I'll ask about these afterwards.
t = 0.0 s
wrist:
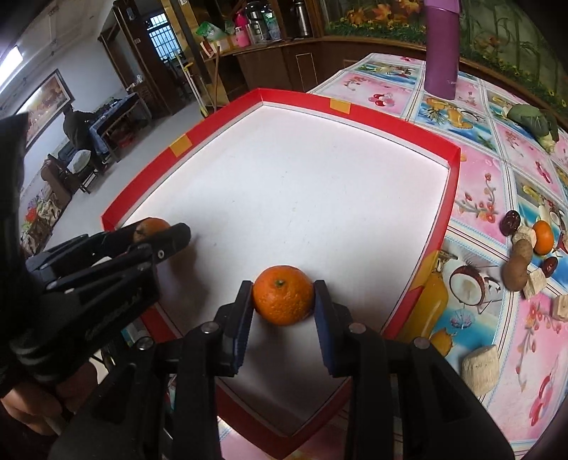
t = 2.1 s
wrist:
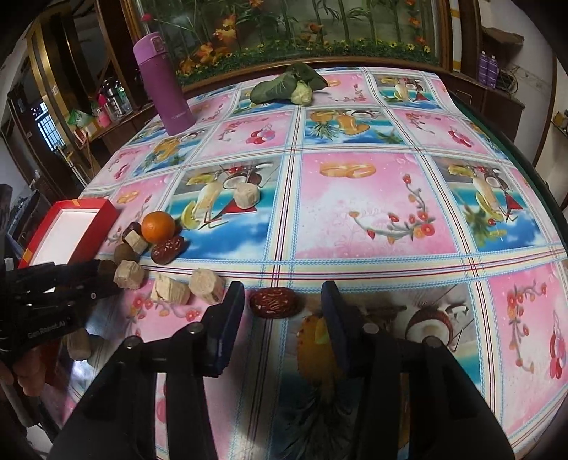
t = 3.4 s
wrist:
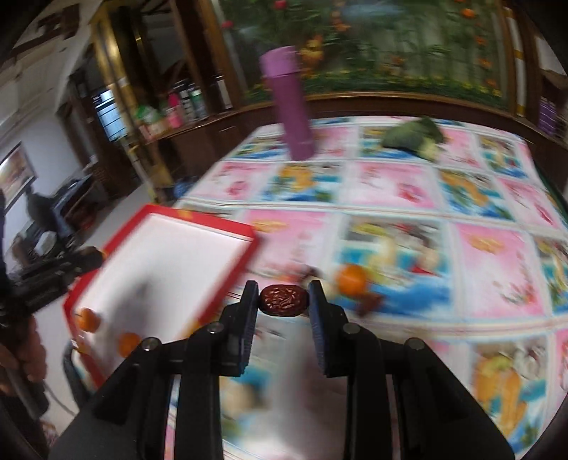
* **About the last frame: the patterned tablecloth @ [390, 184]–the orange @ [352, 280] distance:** 19.3 centimetres.
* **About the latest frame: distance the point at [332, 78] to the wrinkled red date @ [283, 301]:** 132.4 centimetres.
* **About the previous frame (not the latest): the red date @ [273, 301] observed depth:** 11.5 centimetres.
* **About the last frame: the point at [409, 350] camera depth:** 6.2 centimetres.
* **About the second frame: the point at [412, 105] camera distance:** 29.0 centimetres.
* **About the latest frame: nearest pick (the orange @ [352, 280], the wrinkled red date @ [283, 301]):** The wrinkled red date.
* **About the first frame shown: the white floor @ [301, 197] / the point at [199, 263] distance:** 9.3 centimetres.
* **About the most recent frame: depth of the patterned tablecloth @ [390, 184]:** 29.2 centimetres.
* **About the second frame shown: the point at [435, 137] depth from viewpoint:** 21.6 centimetres.
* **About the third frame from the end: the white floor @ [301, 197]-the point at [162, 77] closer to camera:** The white floor @ [301, 197].
